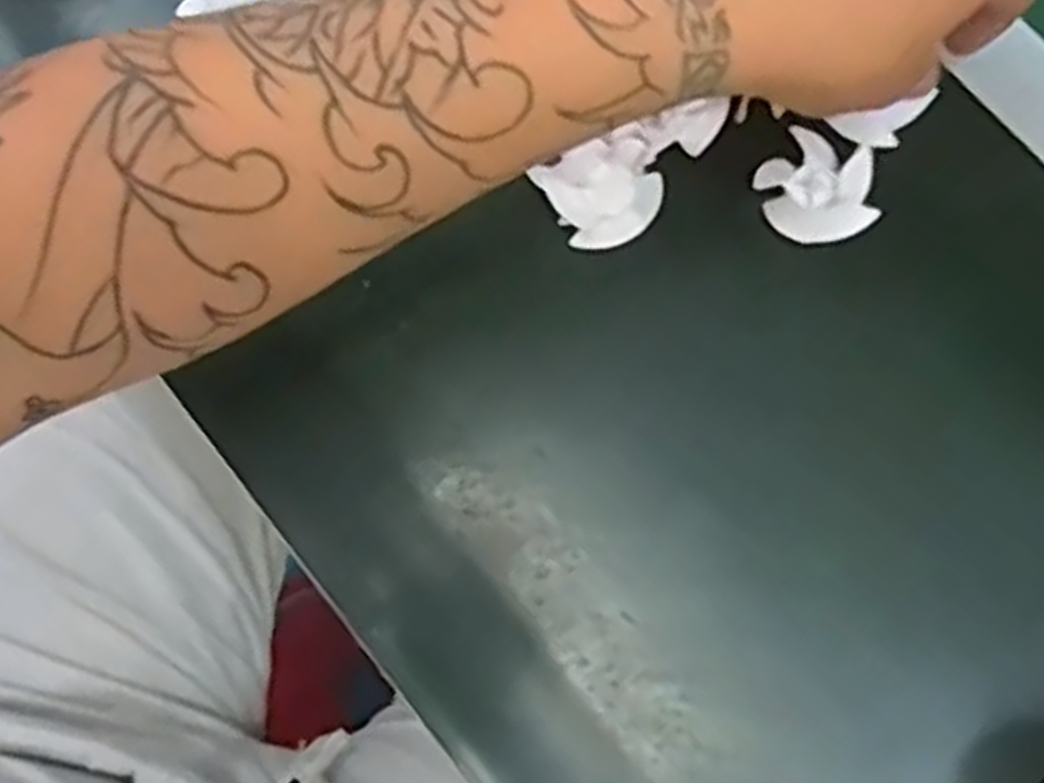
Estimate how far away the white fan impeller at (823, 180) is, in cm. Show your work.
Edges: (752, 184), (872, 184)
Actual size: about 4.4 cm
Size in the image = 872 - 752 = 120 px
Focal length: about 1070 px
Distance = focal length * actual size / size in the image = 1070 * 4.4 / 120 = 39.2 cm
